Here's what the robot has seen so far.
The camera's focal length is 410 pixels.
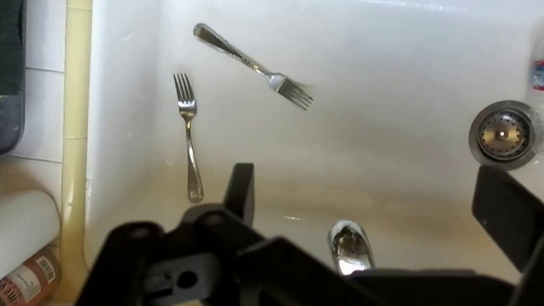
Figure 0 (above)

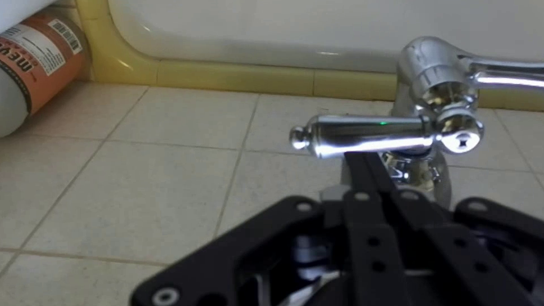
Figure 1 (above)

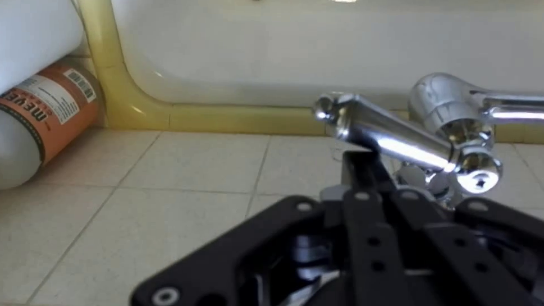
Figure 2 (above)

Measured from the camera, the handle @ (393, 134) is 15.7 centimetres away.
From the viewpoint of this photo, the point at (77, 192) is 33.1 centimetres away.
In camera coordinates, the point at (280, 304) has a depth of 11.6 centimetres.
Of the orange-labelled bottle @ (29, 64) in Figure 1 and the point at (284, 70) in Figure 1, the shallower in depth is the orange-labelled bottle @ (29, 64) in Figure 1.
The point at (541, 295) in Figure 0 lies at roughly 7.8 centimetres from the camera.
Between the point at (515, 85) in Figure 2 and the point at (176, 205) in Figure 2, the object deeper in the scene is the point at (515, 85) in Figure 2.
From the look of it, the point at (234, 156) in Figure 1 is 32.1 centimetres from the camera.
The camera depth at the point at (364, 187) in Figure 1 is 13.3 centimetres.
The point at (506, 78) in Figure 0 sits 61.1 centimetres from the camera.
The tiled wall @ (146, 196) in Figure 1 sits 28.7 centimetres from the camera.
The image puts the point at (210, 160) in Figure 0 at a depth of 67.8 centimetres.
